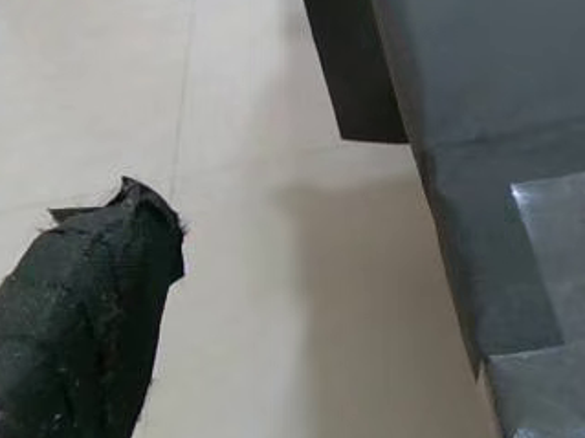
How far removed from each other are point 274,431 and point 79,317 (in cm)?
91.6

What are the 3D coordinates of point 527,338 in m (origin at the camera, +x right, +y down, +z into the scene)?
(0.050, 0.025, 0.158)

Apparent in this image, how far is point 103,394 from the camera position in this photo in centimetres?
8.0

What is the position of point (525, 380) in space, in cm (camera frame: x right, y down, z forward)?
(4.7, 3.3, 15.2)

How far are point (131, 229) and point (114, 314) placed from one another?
1.1cm

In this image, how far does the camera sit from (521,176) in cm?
18.8

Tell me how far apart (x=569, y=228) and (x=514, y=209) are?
0.046 ft

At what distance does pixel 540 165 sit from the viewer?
0.619ft

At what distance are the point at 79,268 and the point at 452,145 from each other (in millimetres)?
139

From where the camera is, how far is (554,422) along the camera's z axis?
145 millimetres

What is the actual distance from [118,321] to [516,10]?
0.633 feet

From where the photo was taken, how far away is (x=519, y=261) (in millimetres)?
170

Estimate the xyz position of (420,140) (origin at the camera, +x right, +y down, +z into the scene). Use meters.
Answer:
(0.036, -0.022, 0.207)

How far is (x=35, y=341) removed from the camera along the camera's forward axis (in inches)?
2.72

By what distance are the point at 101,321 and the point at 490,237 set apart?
11.9cm

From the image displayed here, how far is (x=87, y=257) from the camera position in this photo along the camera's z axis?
0.266ft

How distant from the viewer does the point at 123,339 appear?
0.084 meters

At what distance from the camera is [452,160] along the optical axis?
0.196m
